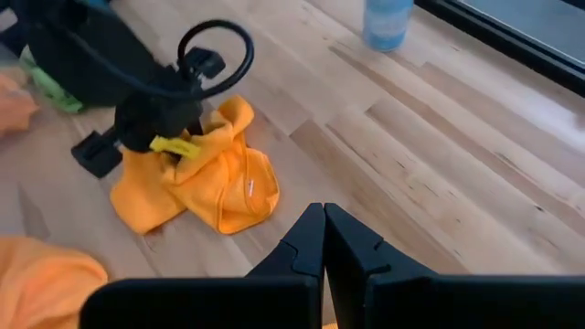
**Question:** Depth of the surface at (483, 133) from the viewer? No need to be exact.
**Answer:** 0.34 m

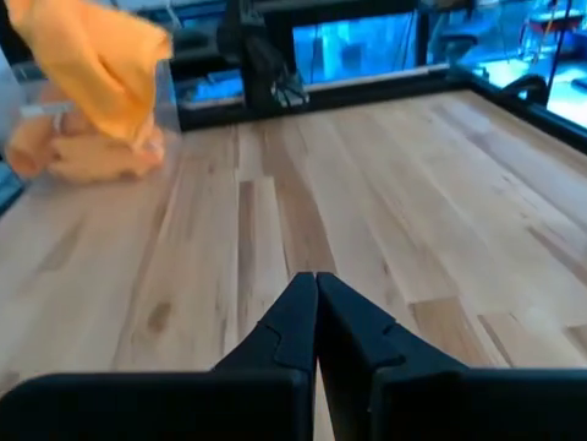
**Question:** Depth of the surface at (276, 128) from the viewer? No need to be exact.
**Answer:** 0.66 m

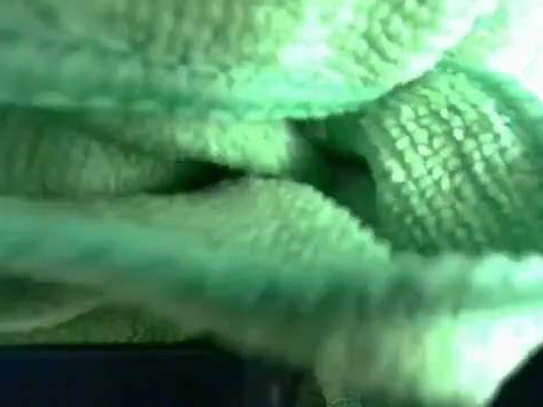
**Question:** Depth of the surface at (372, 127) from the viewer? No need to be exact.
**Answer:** 0.08 m

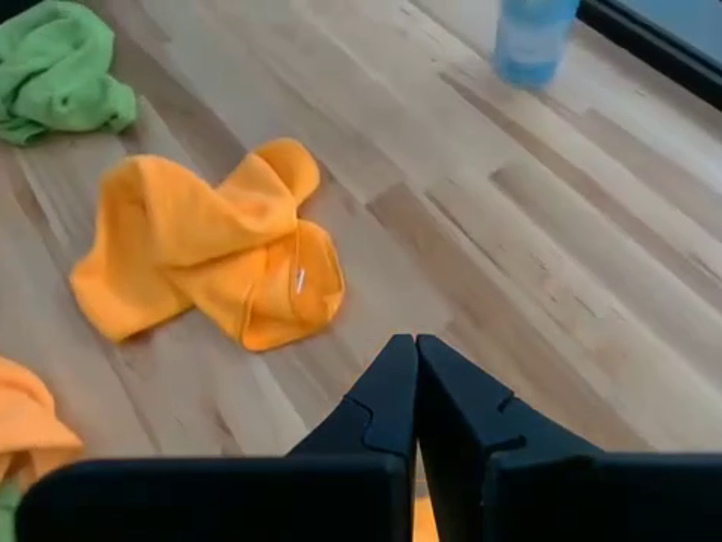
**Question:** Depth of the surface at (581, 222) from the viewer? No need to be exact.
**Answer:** 0.36 m

